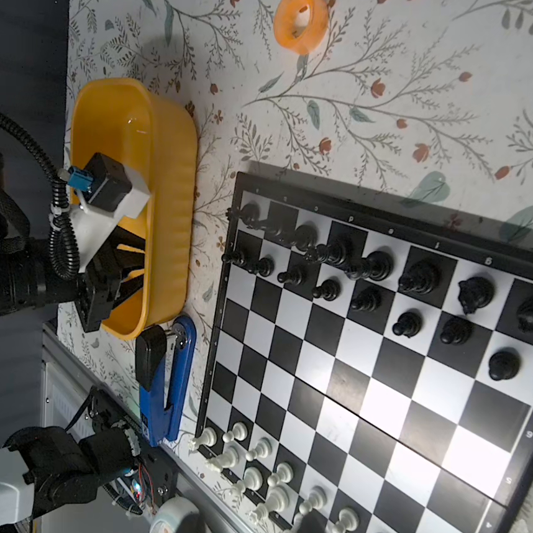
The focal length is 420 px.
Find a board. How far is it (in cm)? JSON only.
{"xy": [394, 426], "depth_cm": 30.2}
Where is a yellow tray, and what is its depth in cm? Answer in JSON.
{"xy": [125, 123], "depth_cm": 50.2}
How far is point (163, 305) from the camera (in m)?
0.449
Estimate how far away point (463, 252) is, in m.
0.257
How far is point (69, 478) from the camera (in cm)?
48.8
